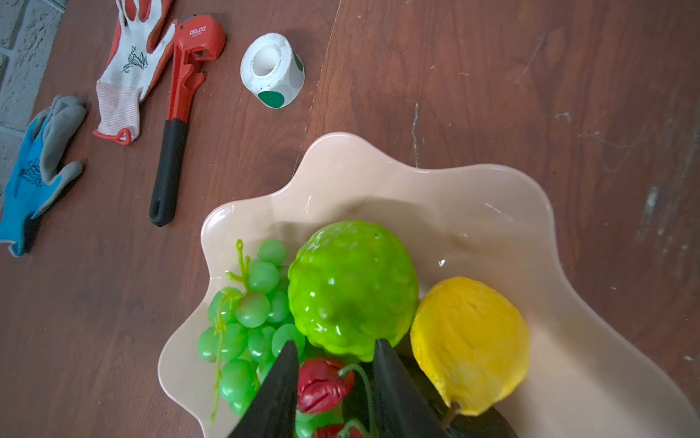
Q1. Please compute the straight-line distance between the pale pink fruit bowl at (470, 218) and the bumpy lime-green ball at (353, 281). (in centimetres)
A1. 7.2cm

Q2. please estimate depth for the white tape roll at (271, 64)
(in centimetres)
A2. 22.3cm

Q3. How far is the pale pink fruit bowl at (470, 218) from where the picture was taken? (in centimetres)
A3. 13.2cm

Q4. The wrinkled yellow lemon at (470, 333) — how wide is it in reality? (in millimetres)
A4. 52mm

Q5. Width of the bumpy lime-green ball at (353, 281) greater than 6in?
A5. no

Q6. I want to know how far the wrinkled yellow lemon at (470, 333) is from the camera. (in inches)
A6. 4.3in

